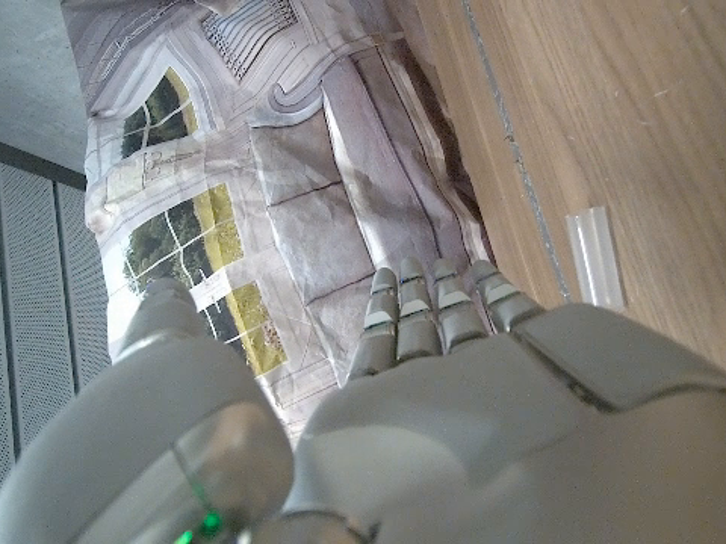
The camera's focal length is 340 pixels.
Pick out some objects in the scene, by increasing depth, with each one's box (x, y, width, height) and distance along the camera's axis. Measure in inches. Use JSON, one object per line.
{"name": "clear plastic strip", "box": [566, 207, 59, 103], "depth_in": 8.4}
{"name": "printed fabric sheet", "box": [62, 0, 427, 441], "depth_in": 25.8}

